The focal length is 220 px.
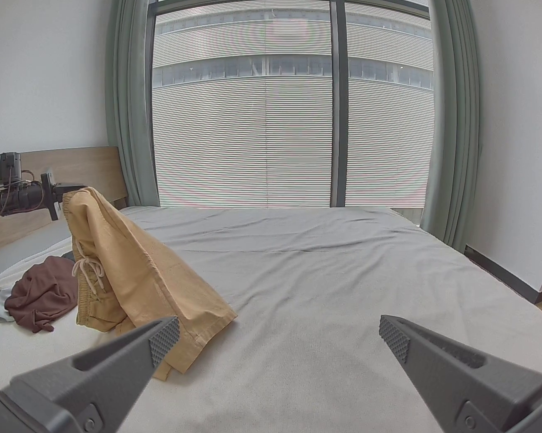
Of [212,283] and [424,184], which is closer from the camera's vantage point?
[212,283]

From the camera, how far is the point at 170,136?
1511mm

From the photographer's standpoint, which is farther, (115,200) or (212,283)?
(115,200)

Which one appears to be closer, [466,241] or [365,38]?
[365,38]

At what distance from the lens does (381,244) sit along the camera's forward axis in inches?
33.75

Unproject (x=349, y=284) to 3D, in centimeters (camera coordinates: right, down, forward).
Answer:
(23.2, 20.5, 60.5)

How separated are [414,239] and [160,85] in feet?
6.488

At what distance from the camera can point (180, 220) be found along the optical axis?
3.987 ft

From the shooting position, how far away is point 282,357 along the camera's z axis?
0.381 meters

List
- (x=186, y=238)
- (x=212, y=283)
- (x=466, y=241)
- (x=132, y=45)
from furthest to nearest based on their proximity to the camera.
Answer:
(x=466, y=241) → (x=132, y=45) → (x=186, y=238) → (x=212, y=283)

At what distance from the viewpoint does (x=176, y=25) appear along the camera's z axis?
126.6cm

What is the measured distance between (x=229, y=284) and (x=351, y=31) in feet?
5.796

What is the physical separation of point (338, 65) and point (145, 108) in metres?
1.400

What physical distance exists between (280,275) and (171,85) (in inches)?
63.09

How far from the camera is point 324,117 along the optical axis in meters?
1.455

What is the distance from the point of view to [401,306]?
48.2cm

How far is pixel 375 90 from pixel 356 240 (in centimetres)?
111.7

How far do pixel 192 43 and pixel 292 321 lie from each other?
188.7cm

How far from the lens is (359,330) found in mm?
428

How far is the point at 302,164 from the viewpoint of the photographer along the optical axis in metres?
1.554

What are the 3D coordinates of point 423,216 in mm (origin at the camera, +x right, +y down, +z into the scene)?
(1150, 8, 1410)

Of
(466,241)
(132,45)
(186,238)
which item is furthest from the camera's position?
(466,241)

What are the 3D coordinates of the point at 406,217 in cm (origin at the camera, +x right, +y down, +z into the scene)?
(105.8, 1.0, 150.8)
